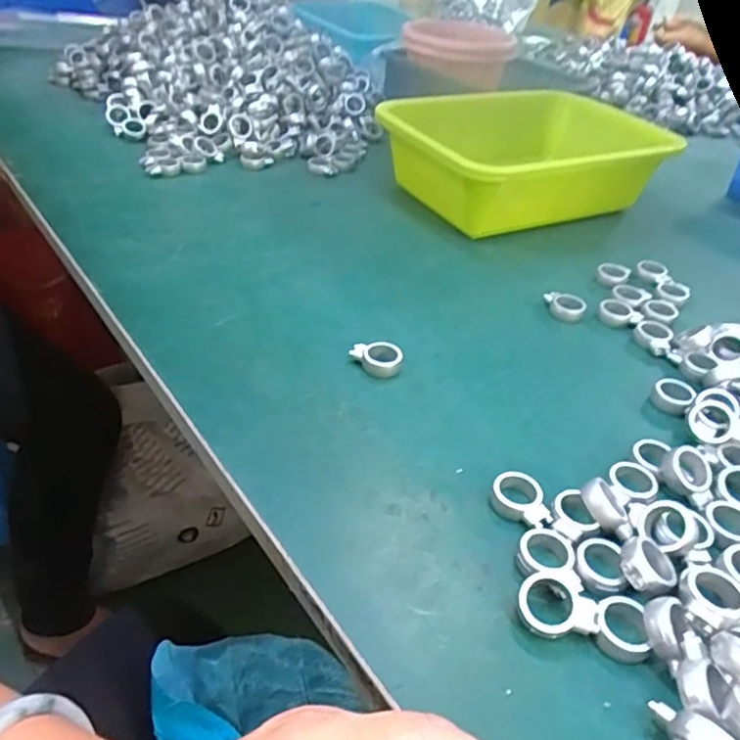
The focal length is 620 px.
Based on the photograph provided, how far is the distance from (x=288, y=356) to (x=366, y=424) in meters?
0.081

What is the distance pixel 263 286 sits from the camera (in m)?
0.478

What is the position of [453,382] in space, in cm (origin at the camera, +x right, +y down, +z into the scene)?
(5.5, 0.8, 40.5)

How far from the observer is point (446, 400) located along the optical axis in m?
0.389

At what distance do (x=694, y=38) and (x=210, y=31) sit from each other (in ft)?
3.194

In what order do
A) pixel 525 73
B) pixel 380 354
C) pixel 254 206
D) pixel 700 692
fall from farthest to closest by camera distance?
pixel 525 73
pixel 254 206
pixel 380 354
pixel 700 692

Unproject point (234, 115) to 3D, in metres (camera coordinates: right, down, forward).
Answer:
(-0.149, -0.278, 0.680)

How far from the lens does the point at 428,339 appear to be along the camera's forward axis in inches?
17.40

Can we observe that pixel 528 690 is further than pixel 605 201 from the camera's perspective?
No

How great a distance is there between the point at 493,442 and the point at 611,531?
0.082 metres

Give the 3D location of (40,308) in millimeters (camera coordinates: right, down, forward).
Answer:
(-457, -85, 860)

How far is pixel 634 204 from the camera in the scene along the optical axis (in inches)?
25.52

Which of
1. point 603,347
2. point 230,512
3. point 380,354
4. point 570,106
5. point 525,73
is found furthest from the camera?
point 230,512

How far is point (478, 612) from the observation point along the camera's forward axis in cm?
27.6

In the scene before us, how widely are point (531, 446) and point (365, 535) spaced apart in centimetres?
12.0

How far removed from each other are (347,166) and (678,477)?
1.588 ft

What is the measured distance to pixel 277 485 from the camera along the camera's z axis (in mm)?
322

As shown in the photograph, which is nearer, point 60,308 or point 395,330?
point 395,330

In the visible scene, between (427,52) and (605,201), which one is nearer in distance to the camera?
(605,201)

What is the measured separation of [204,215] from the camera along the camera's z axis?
55.6 centimetres

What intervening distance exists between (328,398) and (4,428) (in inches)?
23.25

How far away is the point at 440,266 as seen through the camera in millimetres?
523

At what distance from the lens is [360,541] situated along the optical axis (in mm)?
296
